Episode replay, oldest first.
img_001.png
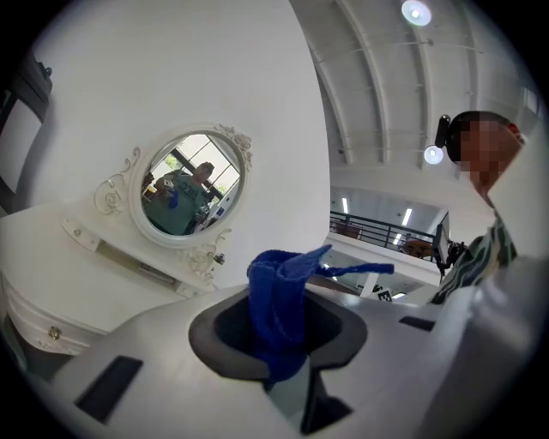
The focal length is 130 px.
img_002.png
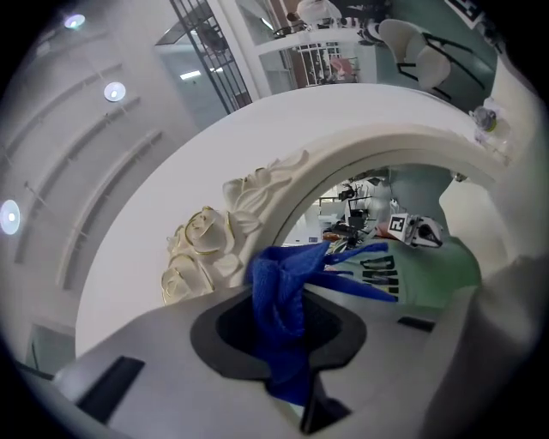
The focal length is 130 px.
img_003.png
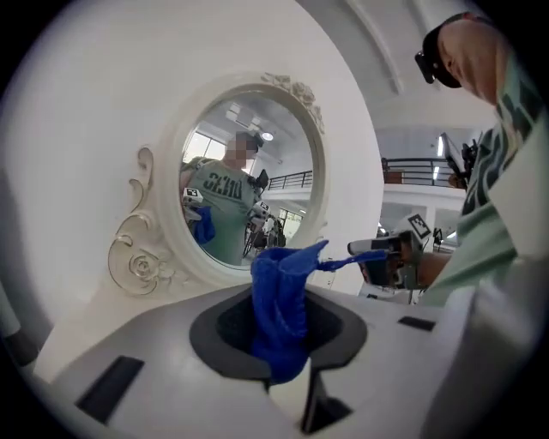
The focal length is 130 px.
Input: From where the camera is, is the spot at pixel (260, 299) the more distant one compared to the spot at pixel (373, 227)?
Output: no
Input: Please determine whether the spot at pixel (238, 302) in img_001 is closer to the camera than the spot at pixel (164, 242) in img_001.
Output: yes
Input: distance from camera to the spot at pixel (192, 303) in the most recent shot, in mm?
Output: 64 mm
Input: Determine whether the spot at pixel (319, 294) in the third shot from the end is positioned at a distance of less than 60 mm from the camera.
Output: no
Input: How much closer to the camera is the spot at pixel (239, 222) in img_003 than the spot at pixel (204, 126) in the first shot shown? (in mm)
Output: 129 mm
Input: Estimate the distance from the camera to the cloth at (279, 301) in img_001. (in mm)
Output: 77 mm
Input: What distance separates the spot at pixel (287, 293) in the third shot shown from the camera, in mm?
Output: 78 mm
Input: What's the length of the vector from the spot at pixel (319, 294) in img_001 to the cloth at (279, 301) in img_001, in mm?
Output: 28 mm
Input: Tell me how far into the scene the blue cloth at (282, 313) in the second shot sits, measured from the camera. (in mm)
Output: 74 mm
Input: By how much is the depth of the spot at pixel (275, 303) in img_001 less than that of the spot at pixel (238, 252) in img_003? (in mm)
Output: 262 mm
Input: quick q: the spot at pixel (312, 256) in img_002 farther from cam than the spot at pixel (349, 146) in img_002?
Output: no
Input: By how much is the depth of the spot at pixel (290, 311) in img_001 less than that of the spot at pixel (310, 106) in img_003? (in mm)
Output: 300 mm
